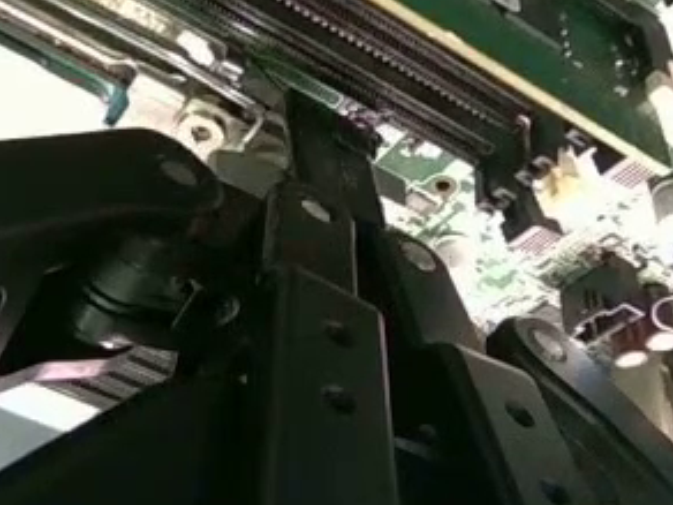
1. How far are the surface at 372,40 and the surface at 93,312 from each other? Roughly is fine.
63 millimeters
2. what depth is the surface at 77,208 at
Roughly is fine.
93 millimeters
3. Compare the surface at 243,319 with the surface at 471,144: which one is closer to the camera?
The surface at 243,319
4. quick check: the surface at 372,40 or the surface at 134,485 closer to cam?
The surface at 134,485
5. between the surface at 93,312 and the surface at 653,206 which is further from camera
The surface at 653,206
